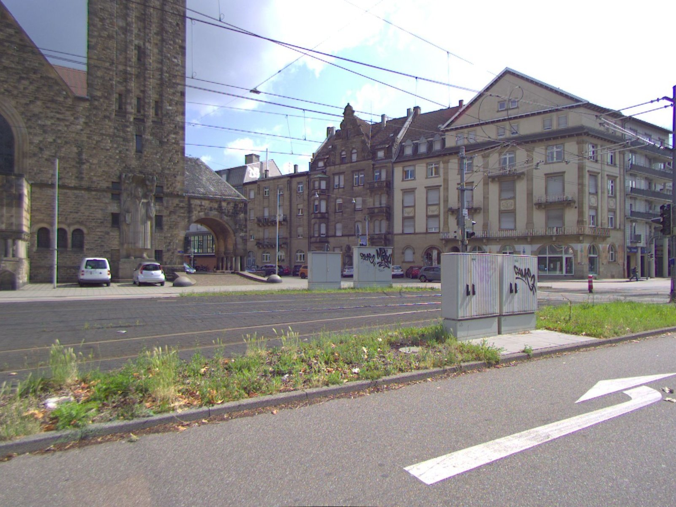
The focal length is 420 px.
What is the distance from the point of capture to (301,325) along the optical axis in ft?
27.7

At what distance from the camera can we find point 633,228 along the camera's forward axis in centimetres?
5257

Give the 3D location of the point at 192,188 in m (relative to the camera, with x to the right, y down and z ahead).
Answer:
(-12.25, -5.24, 34.94)

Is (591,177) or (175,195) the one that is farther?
(591,177)

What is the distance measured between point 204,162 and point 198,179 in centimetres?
279

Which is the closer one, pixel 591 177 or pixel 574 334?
pixel 574 334

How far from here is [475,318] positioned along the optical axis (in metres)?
7.30

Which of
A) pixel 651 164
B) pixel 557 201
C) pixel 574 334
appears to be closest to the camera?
pixel 574 334

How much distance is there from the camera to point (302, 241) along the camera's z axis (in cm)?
6758

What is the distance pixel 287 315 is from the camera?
9562mm

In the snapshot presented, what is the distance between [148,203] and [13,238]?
29.7ft

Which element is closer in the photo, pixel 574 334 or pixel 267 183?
pixel 574 334

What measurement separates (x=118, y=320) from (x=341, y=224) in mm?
54911

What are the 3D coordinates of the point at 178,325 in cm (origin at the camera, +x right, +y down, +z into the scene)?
(-321, 138, 831)

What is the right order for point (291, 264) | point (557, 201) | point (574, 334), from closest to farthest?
point (574, 334) < point (557, 201) < point (291, 264)

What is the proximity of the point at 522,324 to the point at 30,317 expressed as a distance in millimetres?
10512

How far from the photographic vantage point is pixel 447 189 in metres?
54.3

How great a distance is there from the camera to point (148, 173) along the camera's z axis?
3251cm

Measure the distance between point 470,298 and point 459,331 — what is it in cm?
60

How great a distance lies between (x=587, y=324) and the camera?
26.3ft

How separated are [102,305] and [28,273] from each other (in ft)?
73.5

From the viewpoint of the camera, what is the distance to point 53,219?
988 inches

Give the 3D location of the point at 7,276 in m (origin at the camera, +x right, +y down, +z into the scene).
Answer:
(-18.73, 1.26, 23.41)
